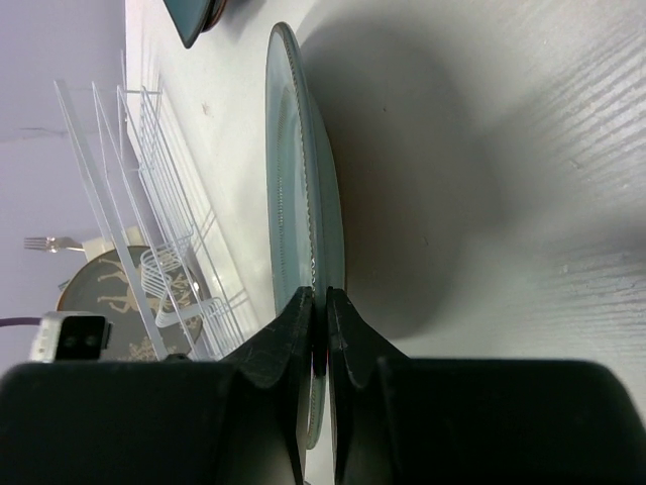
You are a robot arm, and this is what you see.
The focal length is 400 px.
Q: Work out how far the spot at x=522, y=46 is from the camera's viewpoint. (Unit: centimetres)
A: ~12.9 cm
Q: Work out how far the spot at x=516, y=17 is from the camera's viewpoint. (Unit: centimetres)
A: ~12.8 cm
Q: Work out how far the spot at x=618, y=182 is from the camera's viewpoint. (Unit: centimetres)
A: ~11.8 cm
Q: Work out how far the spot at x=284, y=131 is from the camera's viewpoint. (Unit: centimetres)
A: ~26.3 cm
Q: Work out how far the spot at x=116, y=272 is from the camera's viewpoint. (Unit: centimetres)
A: ~61.2 cm
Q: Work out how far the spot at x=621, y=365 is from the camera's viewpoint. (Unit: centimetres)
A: ~13.3 cm
